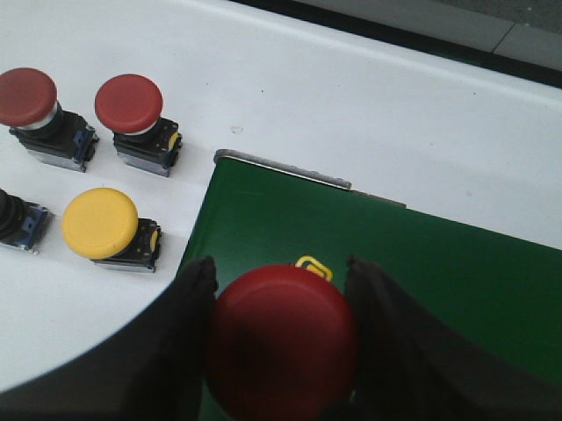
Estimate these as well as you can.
- Say someone nudges the red button located at column 129, row 101 straight away from the middle of the picture. Would it slide right or left?
- left
- Cutting the print down the middle and keeping only the right piece, would you still have most of the red button located at column 129, row 101?
- no
- Compared with the yellow button located at column 100, row 219, does the red button located at column 129, row 101 have more room between it and the photo's bottom edge?
- yes
- Cropping slivers off the image's lower edge, which object is lost sooner, the yellow button located at column 100, row 219 or the red button located at column 129, row 101?
- the yellow button
